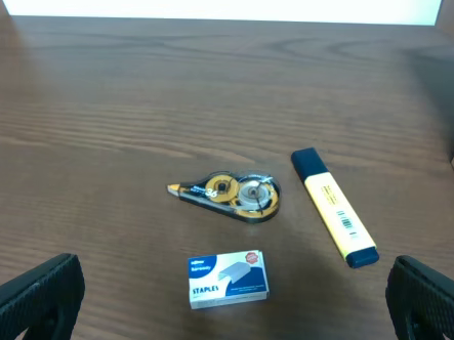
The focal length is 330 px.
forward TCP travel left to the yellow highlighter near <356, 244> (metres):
0.117
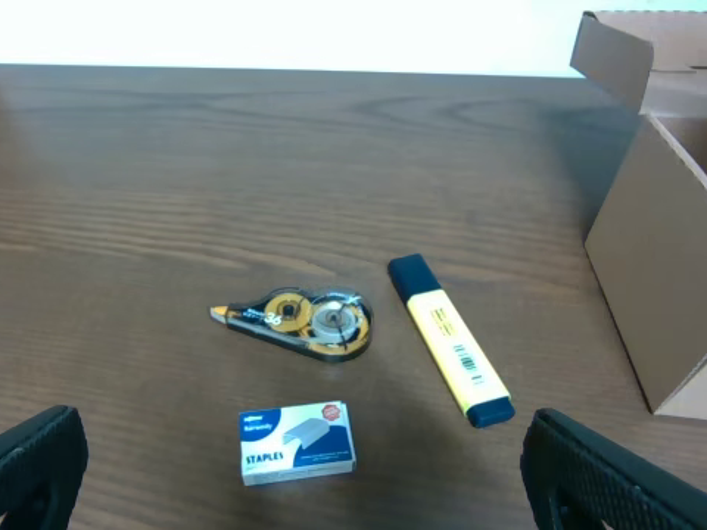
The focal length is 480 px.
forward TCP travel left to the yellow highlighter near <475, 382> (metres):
0.122
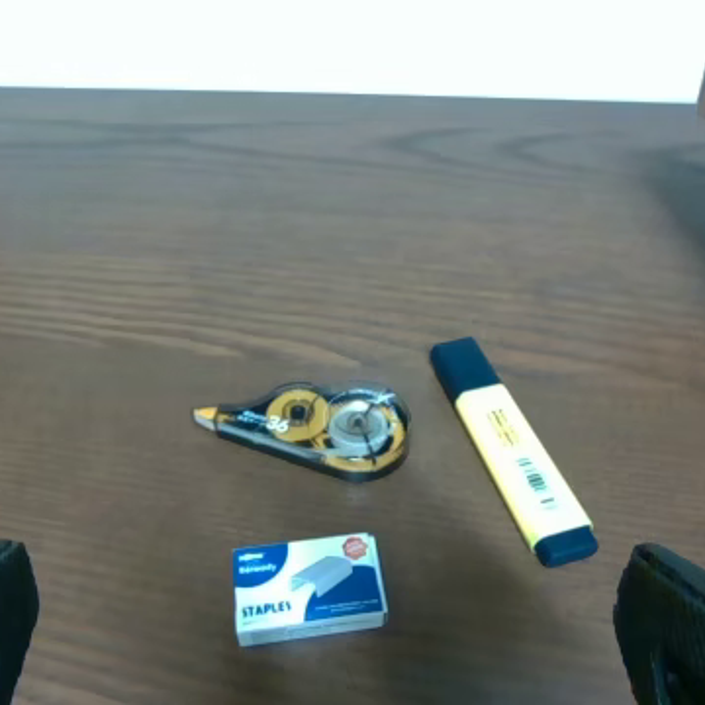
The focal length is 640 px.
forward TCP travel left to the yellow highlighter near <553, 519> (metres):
0.118
